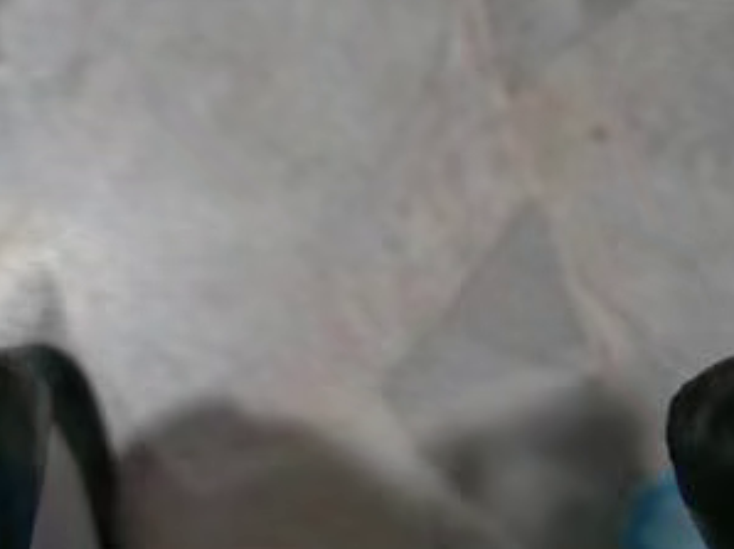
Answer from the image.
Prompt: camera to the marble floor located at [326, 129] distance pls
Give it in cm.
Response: 61.2 centimetres

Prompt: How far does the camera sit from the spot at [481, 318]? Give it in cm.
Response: 62.5 centimetres

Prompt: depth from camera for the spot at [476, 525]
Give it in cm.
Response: 62.0 centimetres

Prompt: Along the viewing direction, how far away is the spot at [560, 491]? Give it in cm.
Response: 63.0 centimetres

